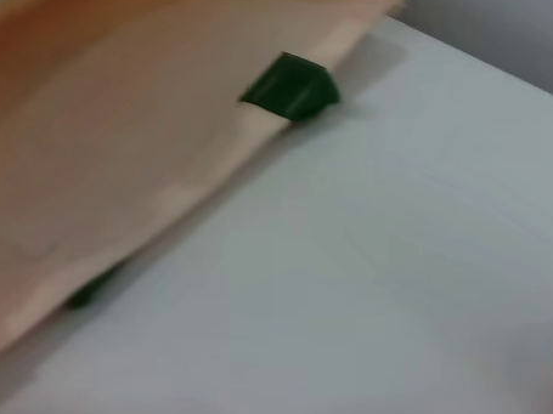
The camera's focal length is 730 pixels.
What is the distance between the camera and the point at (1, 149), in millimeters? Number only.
389

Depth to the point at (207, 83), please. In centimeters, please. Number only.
41.2

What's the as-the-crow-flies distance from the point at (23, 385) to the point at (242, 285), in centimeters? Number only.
10.1

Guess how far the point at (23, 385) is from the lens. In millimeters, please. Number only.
300

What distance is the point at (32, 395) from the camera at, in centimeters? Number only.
29.7

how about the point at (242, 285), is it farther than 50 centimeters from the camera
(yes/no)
no

